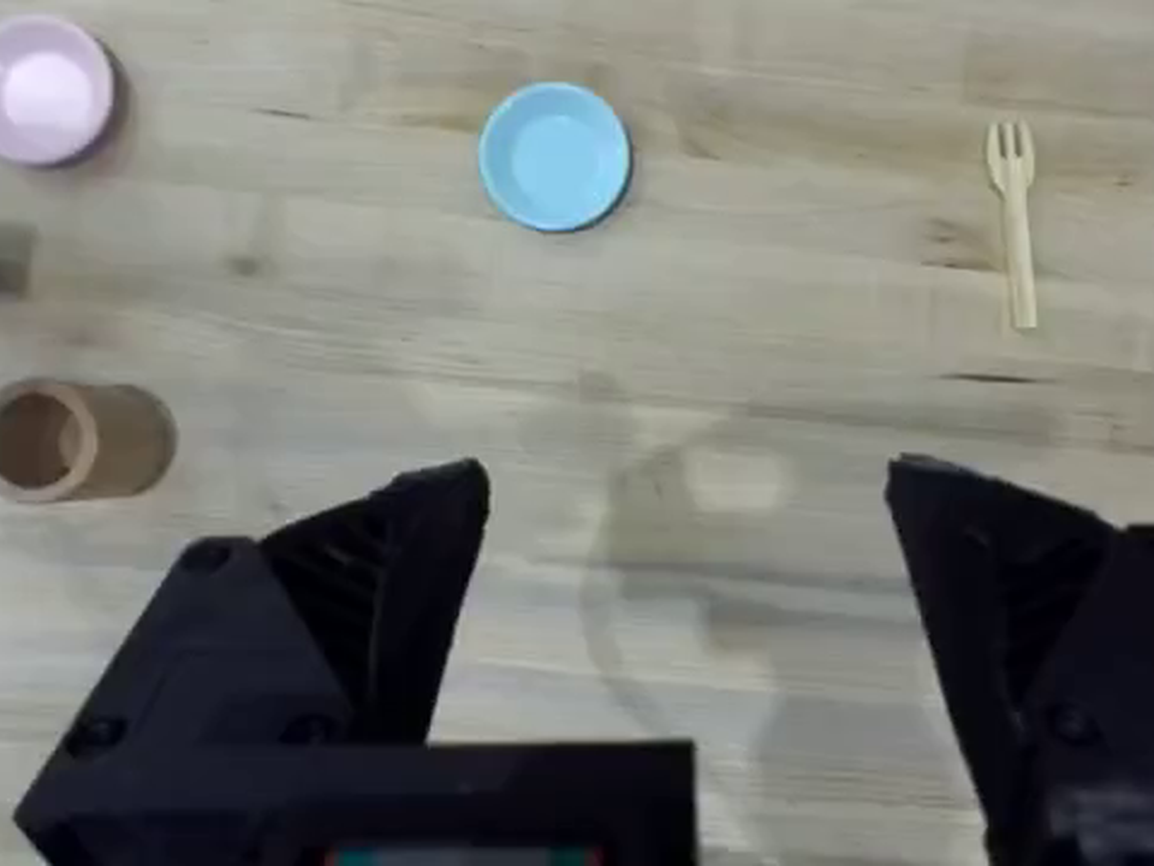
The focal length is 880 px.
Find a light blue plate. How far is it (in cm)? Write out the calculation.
Pixel: (556, 155)
Edge pixels: (479, 156), (631, 156)
Span in the image = 631 - 479 = 152 px
True span ~ 8.0 cm
Depth = focal length * true span / span in the image = 880 * 8.0 / 152 = 46.3 cm
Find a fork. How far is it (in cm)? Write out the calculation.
Pixel: (1010, 140)
Edge pixels: (1010, 123), (1013, 326)
Span in the image = sqrt((1013 - 1010)**2 + (326 - 123)**2) = 203 px
True span ~ 11.1 cm
Depth = focal length * true span / span in the image = 880 * 11.1 / 203 = 48.1 cm
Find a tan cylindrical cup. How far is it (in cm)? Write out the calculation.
Pixel: (75, 441)
Edge pixels: (75, 383), (75, 499)
Span in the image = 499 - 383 = 116 px
True span ~ 5.4 cm
Depth = focal length * true span / span in the image = 880 * 5.4 / 116 = 41.0 cm
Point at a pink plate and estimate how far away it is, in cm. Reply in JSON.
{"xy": [37, 75], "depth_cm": 46.4}
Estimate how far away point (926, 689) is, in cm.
47.1
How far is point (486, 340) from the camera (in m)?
0.47
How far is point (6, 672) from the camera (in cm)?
45.6
